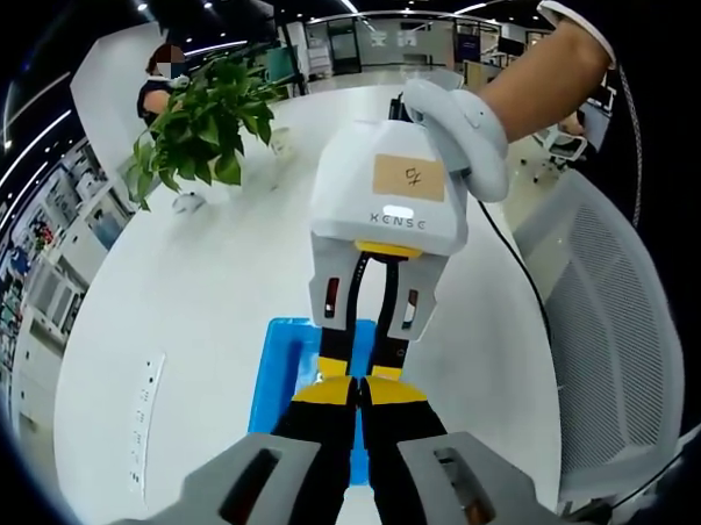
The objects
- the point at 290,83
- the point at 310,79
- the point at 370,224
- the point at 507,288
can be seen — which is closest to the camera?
the point at 370,224

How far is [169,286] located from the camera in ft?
1.30

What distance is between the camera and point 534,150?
1965 mm

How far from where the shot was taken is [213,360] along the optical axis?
0.951ft

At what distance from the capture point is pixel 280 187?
54.2 cm

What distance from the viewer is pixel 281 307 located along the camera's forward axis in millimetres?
334

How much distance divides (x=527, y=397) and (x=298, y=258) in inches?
15.08

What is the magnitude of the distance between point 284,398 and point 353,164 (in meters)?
0.26

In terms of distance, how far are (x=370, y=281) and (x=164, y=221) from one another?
646 mm

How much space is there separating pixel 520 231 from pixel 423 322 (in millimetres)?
319

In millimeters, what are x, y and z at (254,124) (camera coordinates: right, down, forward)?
(-197, -280, 415)

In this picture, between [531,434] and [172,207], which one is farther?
[172,207]

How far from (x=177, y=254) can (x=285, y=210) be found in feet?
0.90

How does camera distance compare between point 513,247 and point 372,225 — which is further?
point 513,247

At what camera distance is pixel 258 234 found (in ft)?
1.46

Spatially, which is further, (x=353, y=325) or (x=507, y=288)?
(x=507, y=288)

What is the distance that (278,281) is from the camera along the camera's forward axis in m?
0.36

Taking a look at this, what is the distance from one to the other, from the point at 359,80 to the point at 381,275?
5.03 m

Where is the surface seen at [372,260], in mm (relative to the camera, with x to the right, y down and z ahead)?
(33, -3, 361)

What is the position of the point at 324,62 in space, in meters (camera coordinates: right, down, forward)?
(-0.644, -4.739, 4.353)

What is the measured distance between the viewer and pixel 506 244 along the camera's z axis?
0.34 m

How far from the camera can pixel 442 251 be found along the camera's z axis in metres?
0.09

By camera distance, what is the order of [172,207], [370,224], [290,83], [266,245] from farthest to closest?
[290,83] → [172,207] → [266,245] → [370,224]
